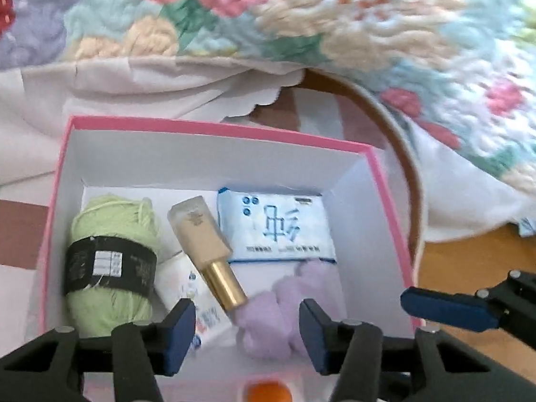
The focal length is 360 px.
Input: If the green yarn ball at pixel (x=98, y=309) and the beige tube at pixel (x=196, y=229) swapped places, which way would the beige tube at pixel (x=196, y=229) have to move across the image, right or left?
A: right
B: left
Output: B
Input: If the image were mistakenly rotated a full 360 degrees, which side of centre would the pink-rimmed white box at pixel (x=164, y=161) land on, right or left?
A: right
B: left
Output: B
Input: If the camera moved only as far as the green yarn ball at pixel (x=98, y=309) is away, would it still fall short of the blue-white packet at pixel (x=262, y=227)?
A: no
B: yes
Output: B
